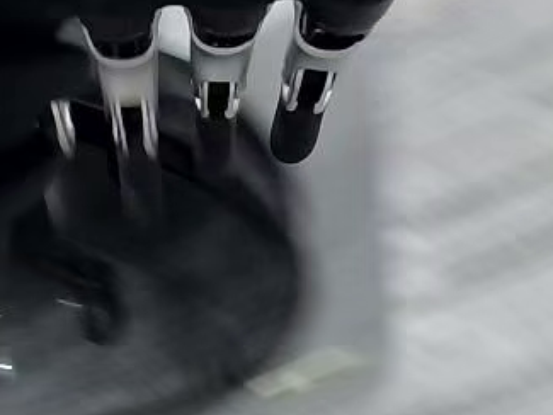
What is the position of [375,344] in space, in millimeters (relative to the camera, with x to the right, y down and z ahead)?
(102, 144, 584)

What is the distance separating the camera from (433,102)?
732 millimetres

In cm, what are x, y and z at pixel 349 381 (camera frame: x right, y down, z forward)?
(7.6, 18.1, 56.8)

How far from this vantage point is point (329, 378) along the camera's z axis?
1.883 ft

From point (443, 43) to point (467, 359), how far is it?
0.41 meters

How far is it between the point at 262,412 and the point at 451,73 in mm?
472

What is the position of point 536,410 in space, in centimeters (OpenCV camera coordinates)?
(23.6, 19.0, 53.5)

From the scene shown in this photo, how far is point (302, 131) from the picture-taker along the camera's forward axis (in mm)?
158

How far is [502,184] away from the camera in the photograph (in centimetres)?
65.9

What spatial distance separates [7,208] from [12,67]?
0.01m

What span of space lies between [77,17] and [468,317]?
590 millimetres

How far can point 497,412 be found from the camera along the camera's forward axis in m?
0.54

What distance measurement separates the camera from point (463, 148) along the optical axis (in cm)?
69.1

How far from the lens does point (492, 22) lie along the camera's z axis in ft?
2.55

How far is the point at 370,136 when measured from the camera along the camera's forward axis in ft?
2.38

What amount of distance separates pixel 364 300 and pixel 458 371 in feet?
0.38

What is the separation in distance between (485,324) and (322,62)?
20.41 inches

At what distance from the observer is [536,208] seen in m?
0.64
